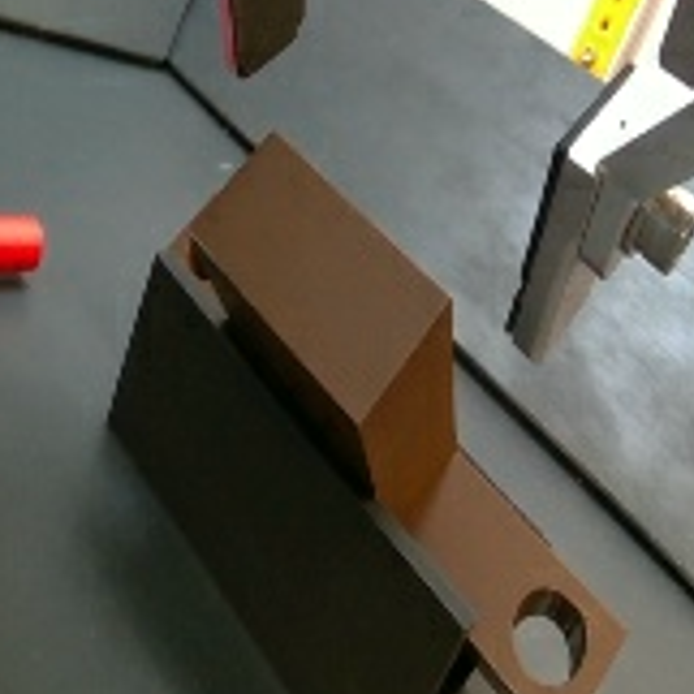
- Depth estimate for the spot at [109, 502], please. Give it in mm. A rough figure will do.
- Somewhere near 198 mm.
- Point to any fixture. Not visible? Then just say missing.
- [256, 553]
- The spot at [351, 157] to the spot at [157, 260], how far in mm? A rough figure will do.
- 283 mm
